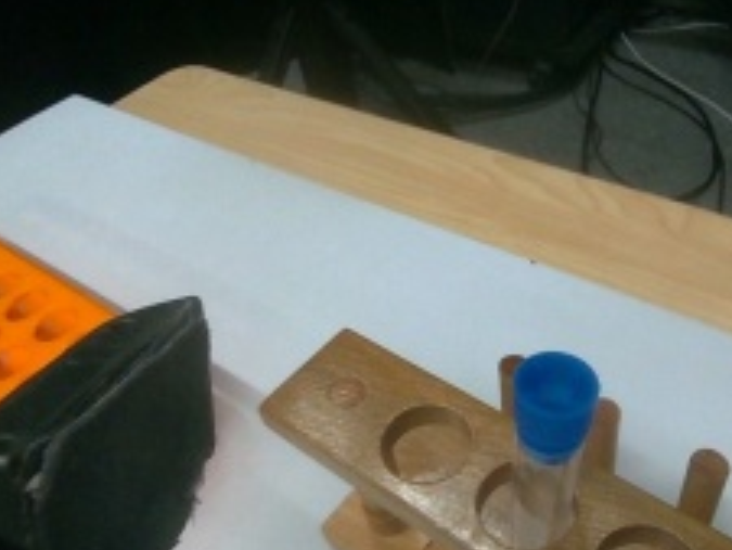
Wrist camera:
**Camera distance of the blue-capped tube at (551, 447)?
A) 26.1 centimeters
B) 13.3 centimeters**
B

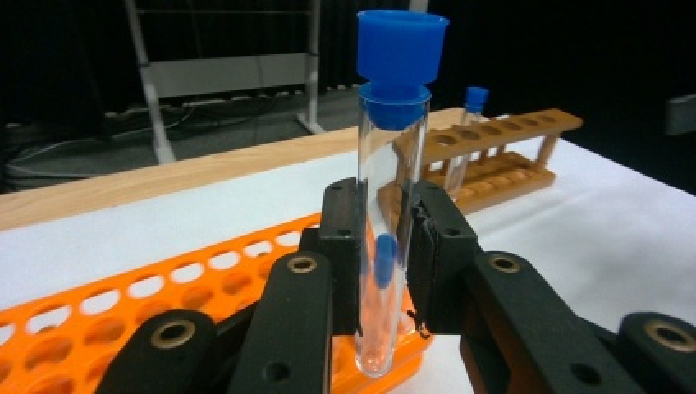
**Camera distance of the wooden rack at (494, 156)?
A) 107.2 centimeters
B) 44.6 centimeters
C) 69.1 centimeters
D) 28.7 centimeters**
B

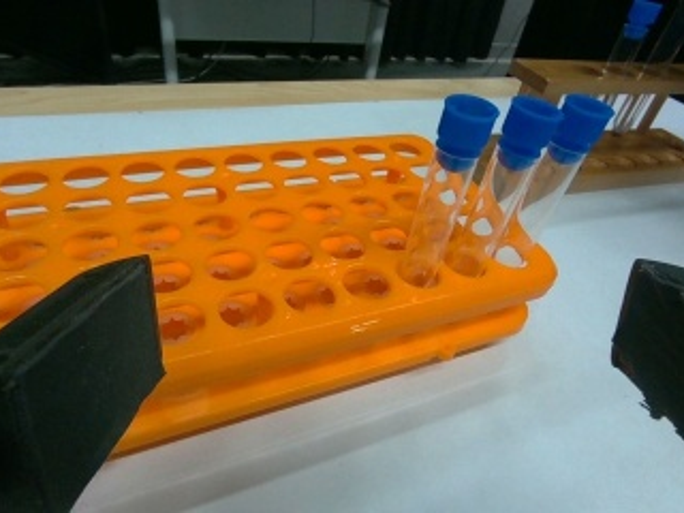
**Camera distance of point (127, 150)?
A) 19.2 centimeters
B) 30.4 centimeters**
B

